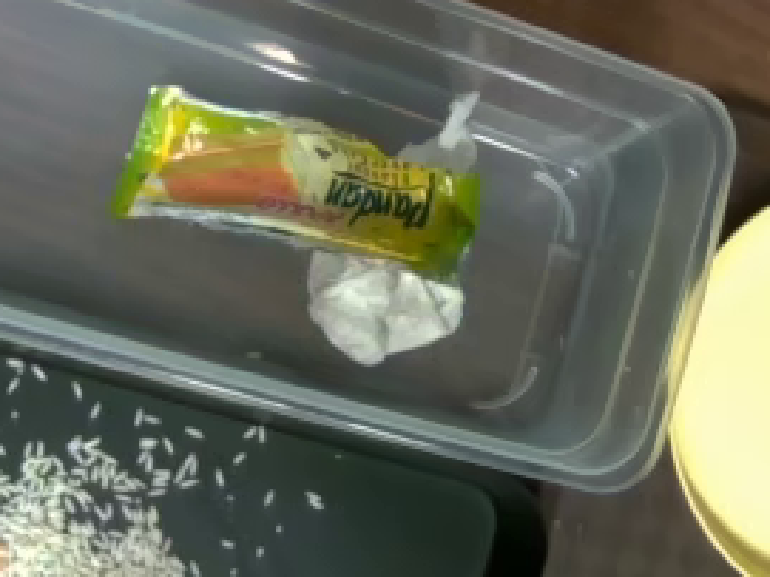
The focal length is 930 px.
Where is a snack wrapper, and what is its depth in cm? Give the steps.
Position in the image: (228, 169)
Edge pixels: (136, 148), (472, 232)
Size in pixels = √((472 − 136)² + (232 − 148)²) = 346 px
Physical size ≈ 13.2 cm
Distance from the camera = focal length × physical size / size in pixels = 930 × 13.2 / 346 = 35.5 cm
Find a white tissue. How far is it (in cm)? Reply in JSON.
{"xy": [387, 311], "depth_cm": 34.3}
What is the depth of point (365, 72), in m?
0.369
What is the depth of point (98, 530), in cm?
35.5
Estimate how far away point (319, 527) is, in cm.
37.1
